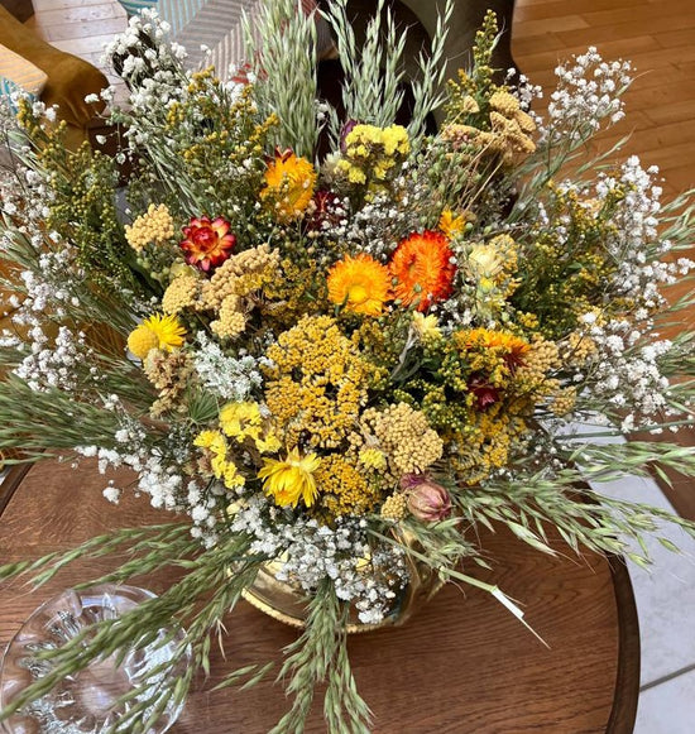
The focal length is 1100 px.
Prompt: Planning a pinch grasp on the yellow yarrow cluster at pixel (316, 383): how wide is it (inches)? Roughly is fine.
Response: My estimate is 4in.

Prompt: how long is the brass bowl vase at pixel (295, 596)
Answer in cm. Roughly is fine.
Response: 16cm end to end.

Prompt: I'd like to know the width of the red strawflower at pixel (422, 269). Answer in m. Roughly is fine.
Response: Close to 0.05m.

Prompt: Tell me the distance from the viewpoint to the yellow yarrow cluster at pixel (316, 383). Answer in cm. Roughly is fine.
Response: Close to 76cm.

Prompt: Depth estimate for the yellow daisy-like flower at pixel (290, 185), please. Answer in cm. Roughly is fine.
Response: Estimated at 81cm.

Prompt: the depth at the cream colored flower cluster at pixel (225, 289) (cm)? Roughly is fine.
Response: 76cm or so.

